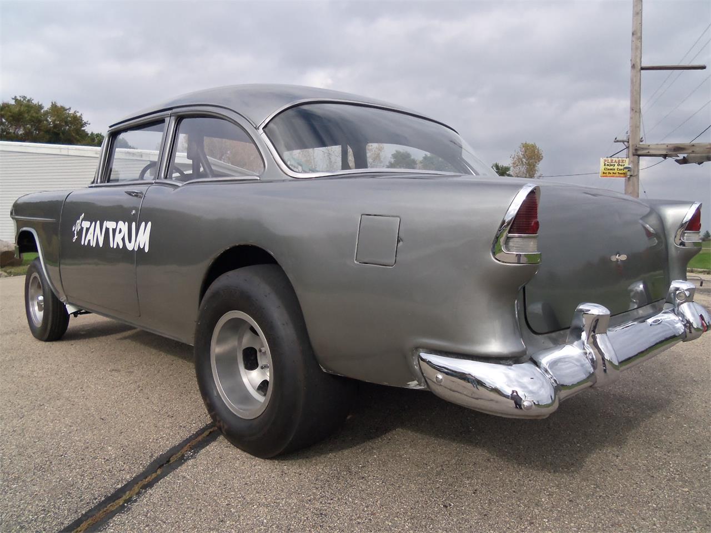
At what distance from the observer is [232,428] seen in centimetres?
246

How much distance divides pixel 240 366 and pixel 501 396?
1411 millimetres

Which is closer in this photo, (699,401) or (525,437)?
(525,437)

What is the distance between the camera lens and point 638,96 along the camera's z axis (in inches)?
396

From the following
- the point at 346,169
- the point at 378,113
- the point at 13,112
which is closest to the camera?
the point at 346,169

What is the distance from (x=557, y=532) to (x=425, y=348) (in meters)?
0.79

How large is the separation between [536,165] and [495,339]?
2924 centimetres

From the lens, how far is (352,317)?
2.02 metres

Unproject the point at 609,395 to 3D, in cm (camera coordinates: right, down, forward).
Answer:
(158, 80, 329)

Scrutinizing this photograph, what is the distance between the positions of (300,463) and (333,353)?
61cm

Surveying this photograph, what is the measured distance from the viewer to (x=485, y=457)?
2.43m

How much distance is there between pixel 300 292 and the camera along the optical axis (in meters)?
2.18

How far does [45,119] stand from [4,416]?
37089 mm

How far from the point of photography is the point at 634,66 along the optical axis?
33.0 ft

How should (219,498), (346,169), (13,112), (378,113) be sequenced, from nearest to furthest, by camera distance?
(219,498) < (346,169) < (378,113) < (13,112)

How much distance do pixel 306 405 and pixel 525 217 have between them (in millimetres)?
1148

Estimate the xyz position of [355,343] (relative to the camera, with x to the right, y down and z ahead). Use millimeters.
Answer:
(1, 296, 2031)

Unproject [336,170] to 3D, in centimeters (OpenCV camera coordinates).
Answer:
(-9, -46, 252)

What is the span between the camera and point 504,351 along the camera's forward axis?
1.73m

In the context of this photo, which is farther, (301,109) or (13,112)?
(13,112)

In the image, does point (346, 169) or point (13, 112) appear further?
point (13, 112)

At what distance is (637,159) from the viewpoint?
9680 millimetres

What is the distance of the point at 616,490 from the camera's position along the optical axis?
213 centimetres
